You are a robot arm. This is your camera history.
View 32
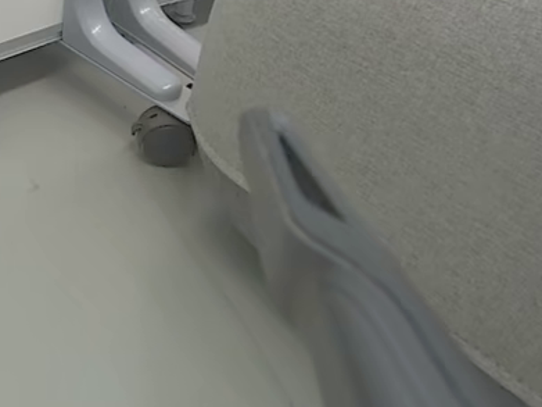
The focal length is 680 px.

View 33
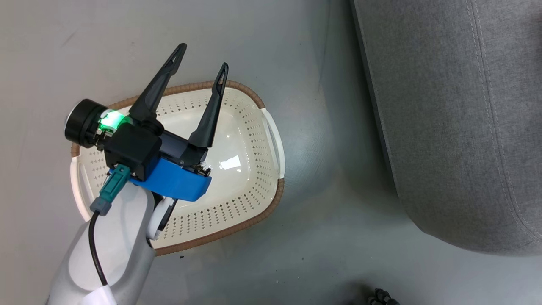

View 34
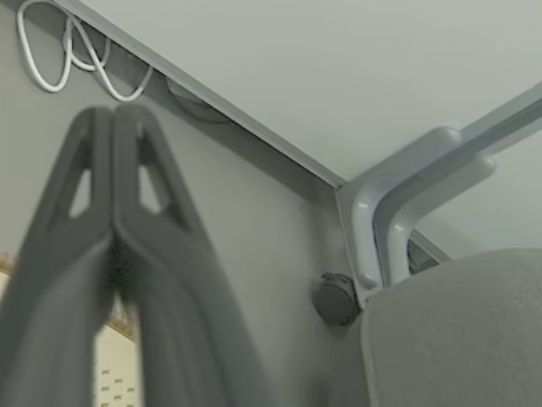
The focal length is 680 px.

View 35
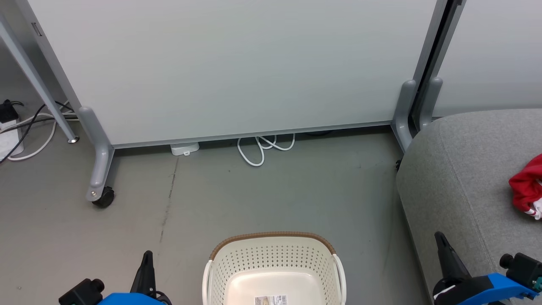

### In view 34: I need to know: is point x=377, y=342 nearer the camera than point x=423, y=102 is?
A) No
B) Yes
B

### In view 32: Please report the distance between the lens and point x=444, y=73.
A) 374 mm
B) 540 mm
A

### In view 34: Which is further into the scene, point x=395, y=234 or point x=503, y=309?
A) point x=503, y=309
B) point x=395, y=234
B

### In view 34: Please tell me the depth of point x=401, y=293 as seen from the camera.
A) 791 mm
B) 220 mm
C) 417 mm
A

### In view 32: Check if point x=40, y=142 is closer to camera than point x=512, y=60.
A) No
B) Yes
A

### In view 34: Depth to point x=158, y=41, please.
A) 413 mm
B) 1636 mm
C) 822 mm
C

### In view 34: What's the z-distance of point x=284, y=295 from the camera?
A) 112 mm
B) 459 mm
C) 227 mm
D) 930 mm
D

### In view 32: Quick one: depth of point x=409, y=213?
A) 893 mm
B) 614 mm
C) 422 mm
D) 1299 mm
C

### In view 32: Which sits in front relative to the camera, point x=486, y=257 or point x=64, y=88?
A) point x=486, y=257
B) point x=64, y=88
A

